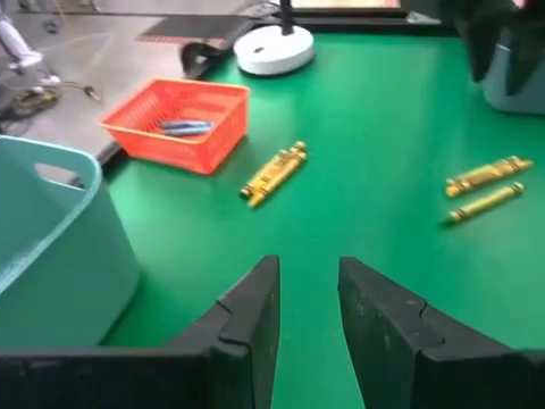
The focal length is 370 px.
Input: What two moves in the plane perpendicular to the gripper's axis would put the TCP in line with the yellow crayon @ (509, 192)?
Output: Right by 0.200 m, then down by 0.045 m
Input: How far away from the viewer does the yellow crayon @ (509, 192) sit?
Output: ~0.332 m
